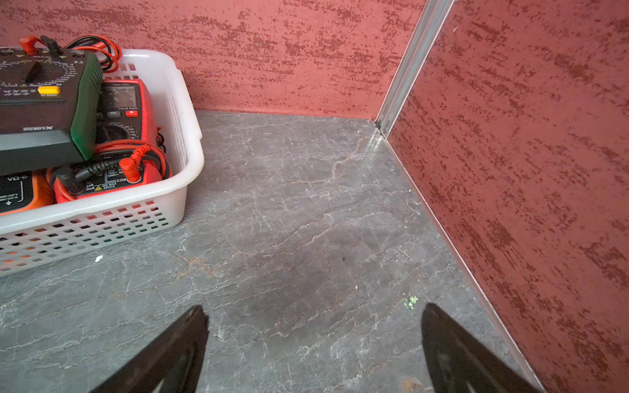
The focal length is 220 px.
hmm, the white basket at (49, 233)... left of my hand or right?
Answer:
left
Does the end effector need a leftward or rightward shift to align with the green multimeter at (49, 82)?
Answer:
left
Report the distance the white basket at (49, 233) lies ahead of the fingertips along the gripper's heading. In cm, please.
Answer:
8.5 centimeters
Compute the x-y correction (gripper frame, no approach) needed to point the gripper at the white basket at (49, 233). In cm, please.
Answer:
left 21.9 centimeters, down 2.3 centimeters
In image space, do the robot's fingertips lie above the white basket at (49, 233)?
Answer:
no
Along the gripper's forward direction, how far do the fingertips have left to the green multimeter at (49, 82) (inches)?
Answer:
6.2 inches
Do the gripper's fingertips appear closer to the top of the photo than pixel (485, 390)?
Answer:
yes
